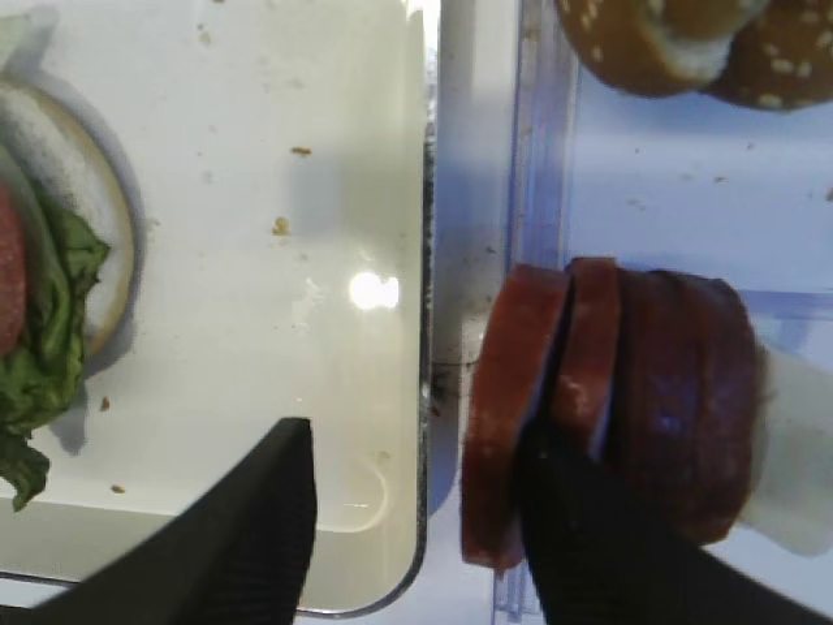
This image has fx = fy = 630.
In the image seen by the wrist camera, must the arm shift upward or downward to aim at the tray at (258, 124)? Answer: up
Depth of the tray at (258, 124) from the viewer (meters)? Just the number. Answer: 0.169
which way to nudge the arm for the tray at (258, 124), left or right Answer: left
